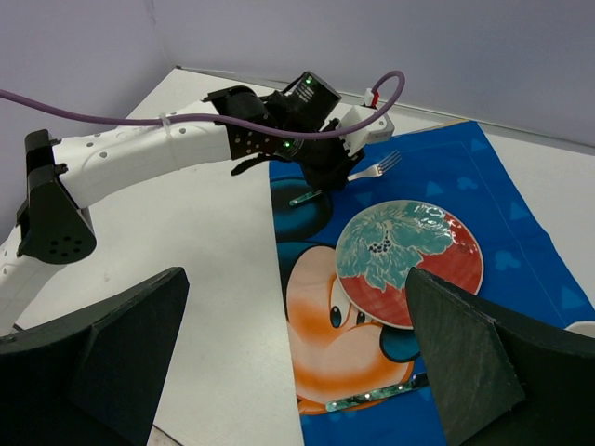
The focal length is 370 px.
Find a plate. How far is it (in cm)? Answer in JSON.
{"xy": [397, 236], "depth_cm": 59.0}
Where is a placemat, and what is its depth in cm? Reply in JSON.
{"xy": [451, 169], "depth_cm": 65.4}
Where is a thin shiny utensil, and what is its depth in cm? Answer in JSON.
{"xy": [387, 163], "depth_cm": 67.5}
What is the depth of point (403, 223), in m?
0.60
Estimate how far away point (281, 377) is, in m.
0.51
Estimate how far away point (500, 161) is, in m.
0.65
